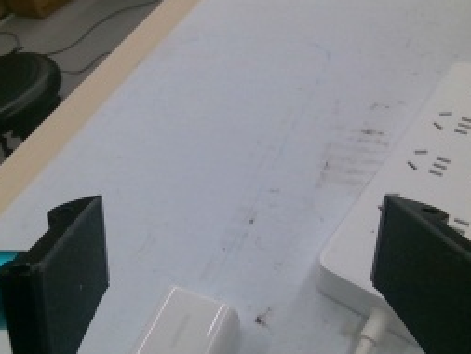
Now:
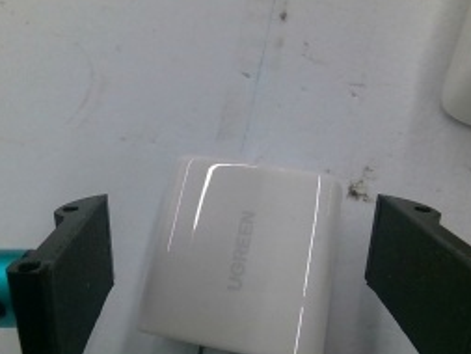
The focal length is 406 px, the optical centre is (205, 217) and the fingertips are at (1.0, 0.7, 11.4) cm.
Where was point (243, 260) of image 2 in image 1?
[179, 335]
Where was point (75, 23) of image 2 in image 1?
[148, 207]
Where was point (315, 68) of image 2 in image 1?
[259, 251]
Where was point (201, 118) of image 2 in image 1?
[194, 267]
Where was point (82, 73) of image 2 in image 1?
[144, 234]
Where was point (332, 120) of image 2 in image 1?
[259, 280]
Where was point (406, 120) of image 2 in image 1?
[298, 287]
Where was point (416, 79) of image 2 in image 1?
[309, 266]
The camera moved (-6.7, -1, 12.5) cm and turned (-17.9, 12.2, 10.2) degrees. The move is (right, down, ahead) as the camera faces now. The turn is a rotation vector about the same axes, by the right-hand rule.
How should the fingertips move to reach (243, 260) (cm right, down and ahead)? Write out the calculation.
Match in image 1: (179, 335)
Lens distortion: small
With the camera's turn undone = (179, 335) rotated by (17.9, -12.2, -10.2) degrees = (103, 217)
Shift in x = 103 - 243 = -140 px
Pixels from centre = 103 - 205 = -102 px
Depth = (focal length * move right - pixels from centre * move ahead) / shift = (406 * (-6.7) - (-102) * 12.5) / (-140) = (-2720.2 - (-1275)) / (-140) = -1445.2 / (-140) = 10.3 cm
Right of the camera = (x - centre x) * depth / focal length = (243 - 205) * 10.3 / 406 = 1.0 cm
Down from the camera = (y - centre y) * depth / focal length = (260 - 217) * 10.3 / 406 = 1.1 cm
From the fingertips = (right, down, depth) - fingertips = (1.0, 1.1, 10.3) - (1.0, 0.7, 11.4) = (0.0, 0.4, -1.1) cm
Is that point where the fingertips would close? yes
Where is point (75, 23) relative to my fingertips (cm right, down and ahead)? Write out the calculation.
Match in image 1: (148, 207)
Lens distortion: small
With the camera's turn undone = (148, 207) rotated by (17.9, -12.2, -10.2) degrees = (36, 91)
Shift in y = 91 - 23 = 68 px
Pixels from centre = 91 - 217 = -126 px
Depth = (focal length * move down - pixels from centre * move ahead) / shift = (406 * (-1) - (-126) * 12.5) / 68 = (-406 - (-1575)) / 68 = 1169 / 68 = 17.2 cm
Right of the camera = (x - centre x) * depth / focal length = (75 - 205) * 17.2 / 406 = -5.5 cm
Down from the camera = (y - centre y) * depth / focal length = (23 - 217) * 17.2 / 406 = -8.2 cm
From the fingertips = (right, down, depth) - fingertips = (-5.5, -8.2, 17.2) - (1.0, 0.7, 11.4) = (-6.5, -8.9, 5.8) cm
Is that point where the fingertips would close? no
